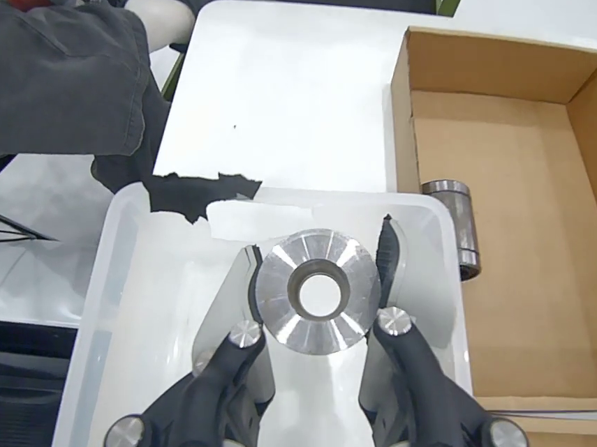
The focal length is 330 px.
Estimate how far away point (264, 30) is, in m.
0.383
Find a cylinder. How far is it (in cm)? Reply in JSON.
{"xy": [452, 193], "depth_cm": 25.3}
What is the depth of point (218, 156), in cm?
31.6
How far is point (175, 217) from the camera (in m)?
0.214
